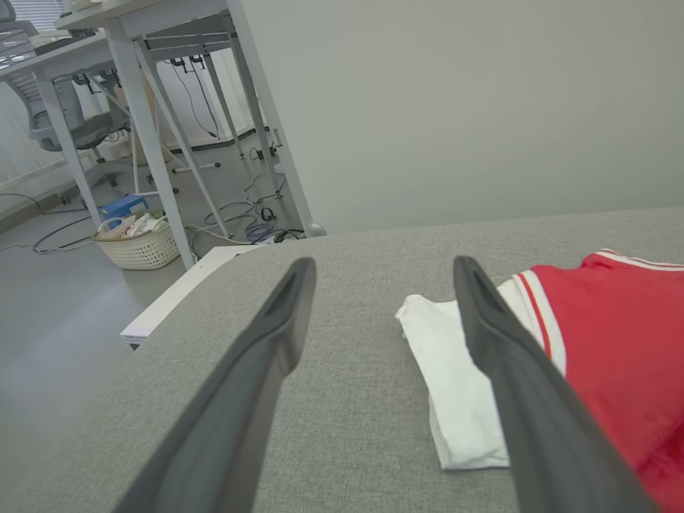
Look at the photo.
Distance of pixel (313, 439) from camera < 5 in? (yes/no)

no

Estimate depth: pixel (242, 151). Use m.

It's roughly 2.708 m from the lens.

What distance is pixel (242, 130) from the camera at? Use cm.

Somewhere near 285.5 cm.

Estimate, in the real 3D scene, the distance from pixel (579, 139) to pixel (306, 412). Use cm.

Around 54.9 cm.

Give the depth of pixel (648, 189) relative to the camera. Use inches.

Somewhere near 19.8 in.

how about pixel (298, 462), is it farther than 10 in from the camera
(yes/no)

no

